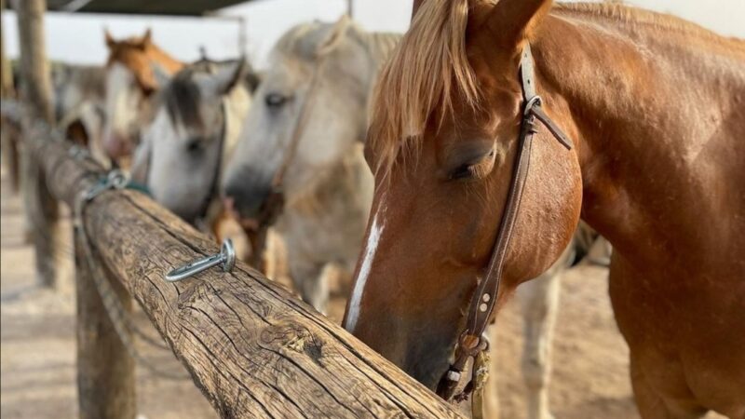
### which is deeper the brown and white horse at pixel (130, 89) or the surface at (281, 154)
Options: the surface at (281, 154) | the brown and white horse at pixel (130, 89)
the brown and white horse at pixel (130, 89)

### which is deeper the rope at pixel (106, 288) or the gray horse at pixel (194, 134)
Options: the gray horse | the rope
the gray horse

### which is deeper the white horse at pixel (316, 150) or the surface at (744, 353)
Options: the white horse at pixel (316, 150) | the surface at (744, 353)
the white horse at pixel (316, 150)

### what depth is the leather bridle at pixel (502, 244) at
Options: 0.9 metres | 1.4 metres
1.4 metres

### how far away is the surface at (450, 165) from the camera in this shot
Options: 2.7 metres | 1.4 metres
1.4 metres

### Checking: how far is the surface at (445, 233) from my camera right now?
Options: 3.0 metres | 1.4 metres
1.4 metres

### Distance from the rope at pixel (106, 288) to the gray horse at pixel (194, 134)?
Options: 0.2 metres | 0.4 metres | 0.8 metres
0.8 metres

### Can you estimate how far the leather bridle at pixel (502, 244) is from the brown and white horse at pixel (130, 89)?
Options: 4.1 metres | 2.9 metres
2.9 metres

